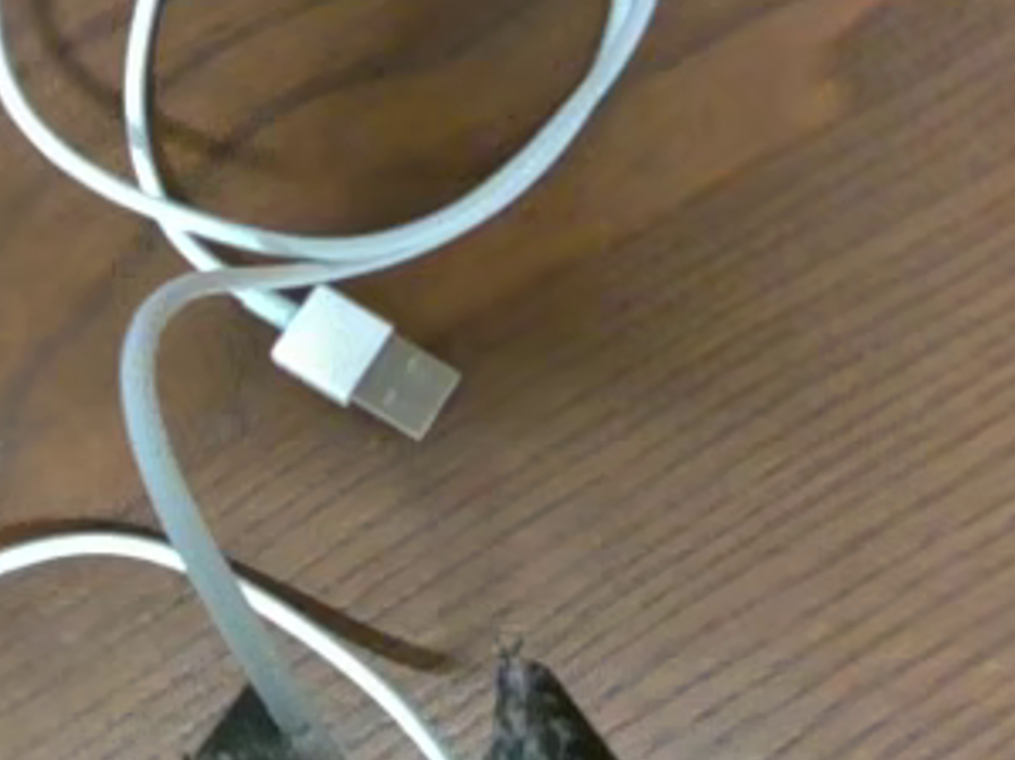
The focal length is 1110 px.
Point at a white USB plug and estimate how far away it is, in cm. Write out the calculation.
Position in the image: (341, 351)
Edge pixels: (292, 317), (436, 413)
Size in pixels = √((436 - 292)² + (413 - 317)²) = 173 px
Actual size ≈ 2.6 cm
Distance = focal length × actual size / size in pixels = 1110 × 2.6 / 173 = 16.7 cm
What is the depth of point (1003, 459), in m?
0.160
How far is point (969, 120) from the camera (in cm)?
16.4
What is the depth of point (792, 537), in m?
0.162
